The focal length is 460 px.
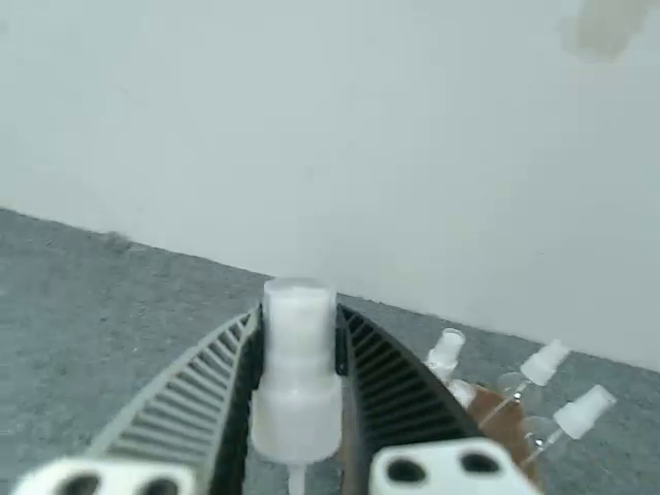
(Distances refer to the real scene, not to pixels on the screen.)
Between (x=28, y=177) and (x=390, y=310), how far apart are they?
47.0 cm

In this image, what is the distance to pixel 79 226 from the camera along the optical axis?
0.58m

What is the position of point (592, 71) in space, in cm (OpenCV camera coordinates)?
(25.3, -17.3, 44.8)

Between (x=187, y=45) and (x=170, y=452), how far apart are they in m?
0.47

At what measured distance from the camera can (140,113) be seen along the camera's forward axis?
50.1 cm

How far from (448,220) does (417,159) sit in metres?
0.09

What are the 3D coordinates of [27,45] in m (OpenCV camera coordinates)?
(-0.313, -0.213, 0.480)

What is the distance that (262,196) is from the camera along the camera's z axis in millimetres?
541

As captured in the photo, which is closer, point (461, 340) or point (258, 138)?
point (461, 340)

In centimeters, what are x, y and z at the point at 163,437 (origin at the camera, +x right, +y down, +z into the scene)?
(-3.0, 3.3, 8.3)

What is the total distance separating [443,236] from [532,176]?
118 millimetres

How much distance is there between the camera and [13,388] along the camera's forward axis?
14.26 inches

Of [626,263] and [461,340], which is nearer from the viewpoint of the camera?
[461,340]

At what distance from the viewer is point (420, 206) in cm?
54.3

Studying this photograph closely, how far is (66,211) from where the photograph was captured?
0.57 m

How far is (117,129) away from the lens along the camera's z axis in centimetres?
51.2

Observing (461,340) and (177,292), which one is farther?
(177,292)

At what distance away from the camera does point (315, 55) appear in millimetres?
464

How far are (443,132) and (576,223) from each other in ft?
0.63

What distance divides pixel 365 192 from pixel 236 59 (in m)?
0.20

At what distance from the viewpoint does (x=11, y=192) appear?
0.57 meters
